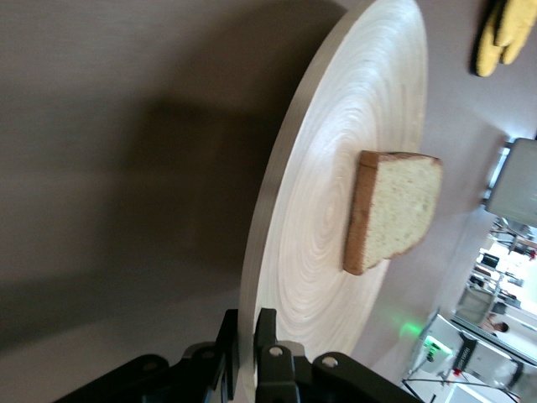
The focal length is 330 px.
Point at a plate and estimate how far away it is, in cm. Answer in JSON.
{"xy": [319, 252], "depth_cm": 25.4}
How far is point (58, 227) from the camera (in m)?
0.14
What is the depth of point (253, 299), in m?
0.13
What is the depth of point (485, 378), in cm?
102.0
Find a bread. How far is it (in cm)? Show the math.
Location: (394, 211)
Edge pixels: (385, 258), (402, 151)
Apparent span = sqrt((402 - 385)**2 + (258 - 151)**2) = 108 px
Real span ~ 10.2 cm
Distance = focal length * real span / apparent span = 330 * 10.2 / 108 = 31.2 cm
